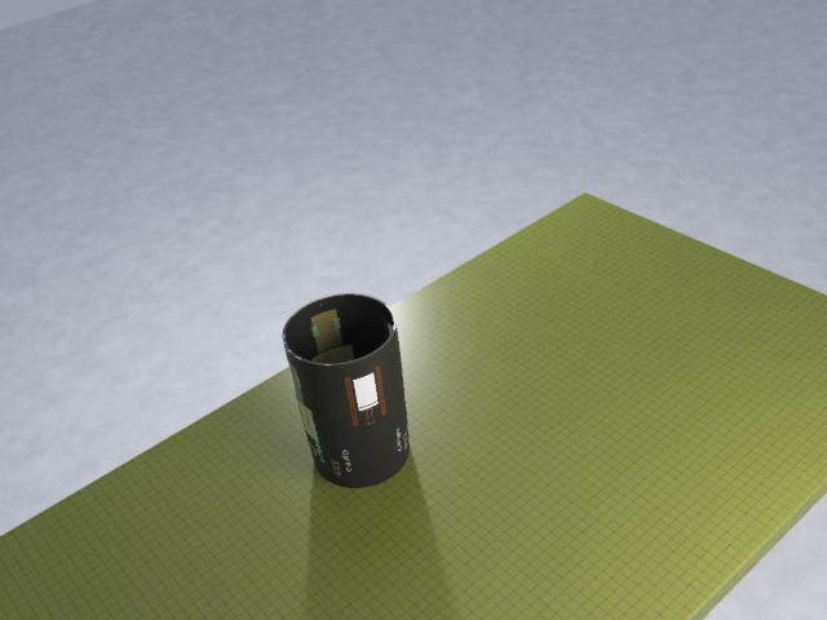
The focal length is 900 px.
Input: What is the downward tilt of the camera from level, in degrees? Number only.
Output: 37
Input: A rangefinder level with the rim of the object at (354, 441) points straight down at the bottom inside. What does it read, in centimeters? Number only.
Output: 18.2
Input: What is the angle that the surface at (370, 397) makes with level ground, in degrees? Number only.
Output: 90
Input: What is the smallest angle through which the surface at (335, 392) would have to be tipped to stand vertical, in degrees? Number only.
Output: 0
